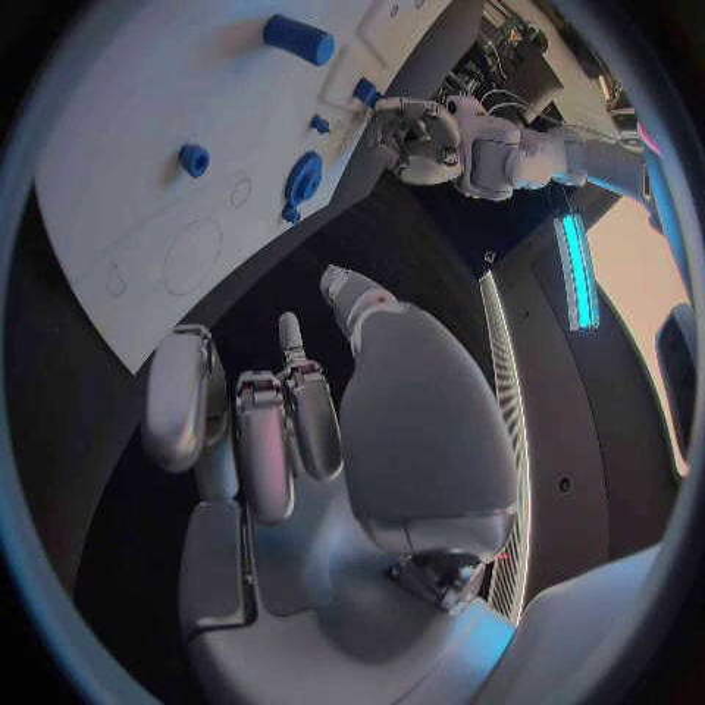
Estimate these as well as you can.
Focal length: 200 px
Question: Estimate the camera's range to the point at (200, 194). Tell me briefly.
Answer: Roughly 0.1 meters.

Question: How far back from the lens is the point at (470, 306)? Answer in a sentence.
Answer: I'd say 1.8 meters.

Question: Which one's further back, the point at (250, 226) or the point at (448, 247)? Answer in a sentence.
Answer: The point at (448, 247) is further.

Question: What distance is there between the point at (448, 247) and the point at (479, 270)? Answer in a sentence.
Answer: That's roughly 0.6 meters.

Question: Is the point at (372, 209) or is the point at (479, 270) the farther one from the camera? Answer in a sentence.
Answer: The point at (479, 270) is the farther one.

